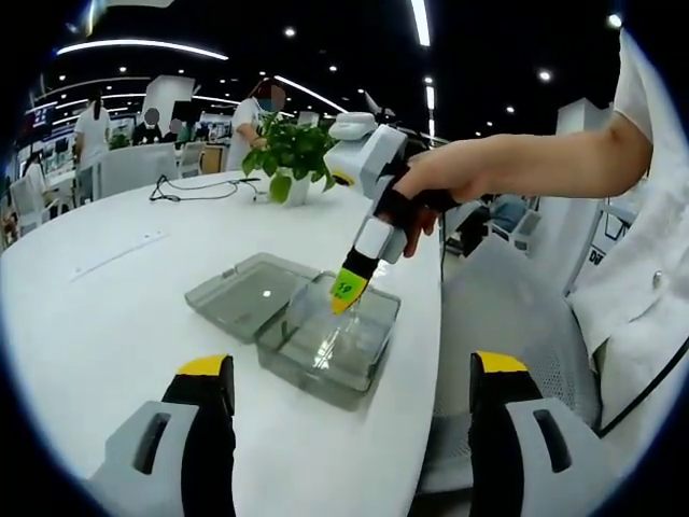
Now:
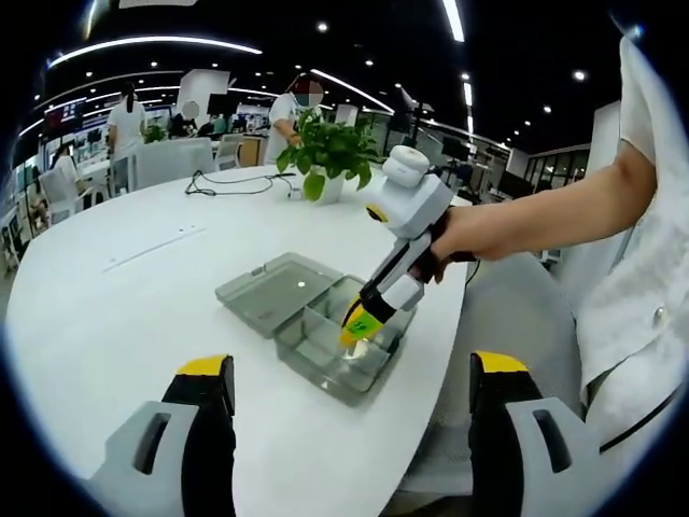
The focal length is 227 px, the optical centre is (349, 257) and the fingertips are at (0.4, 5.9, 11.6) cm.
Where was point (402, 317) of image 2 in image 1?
[386, 309]
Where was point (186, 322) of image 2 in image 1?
[157, 331]
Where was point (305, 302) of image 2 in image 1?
[284, 301]
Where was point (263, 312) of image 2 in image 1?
[239, 316]
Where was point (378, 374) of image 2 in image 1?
[371, 372]
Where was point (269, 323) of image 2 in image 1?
[248, 327]
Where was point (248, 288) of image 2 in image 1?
[220, 291]
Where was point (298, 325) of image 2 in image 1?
[279, 327]
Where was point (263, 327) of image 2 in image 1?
[240, 332]
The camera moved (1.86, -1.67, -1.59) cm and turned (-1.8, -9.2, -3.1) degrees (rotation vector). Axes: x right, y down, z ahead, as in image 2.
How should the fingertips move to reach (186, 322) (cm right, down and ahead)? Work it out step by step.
In image 1: (157, 331)
Lens distortion: too large to triangulate
Estimated depth ≈ 24.1 cm
Right of the camera ≈ -22.1 cm
Down from the camera ≈ 8.9 cm
Offset = (right, down, depth) - fingertips = (-22.1, 8.9, 24.1) - (0.4, 5.9, 11.6) = (-22.5, 3.0, 12.5) cm
Is that point where the fingertips would close? no
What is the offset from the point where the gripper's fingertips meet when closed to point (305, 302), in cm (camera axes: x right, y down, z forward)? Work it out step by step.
In image 1: (284, 301)
Lens distortion: too large to triangulate
Estimated depth ≈ 29.9 cm
Right of the camera ≈ -6.0 cm
Down from the camera ≈ 6.0 cm
Offset = (right, down, depth) - fingertips = (-6.0, 6.0, 29.9) - (0.4, 5.9, 11.6) = (-6.4, 0.1, 18.3) cm
Is that point where the fingertips would close? no
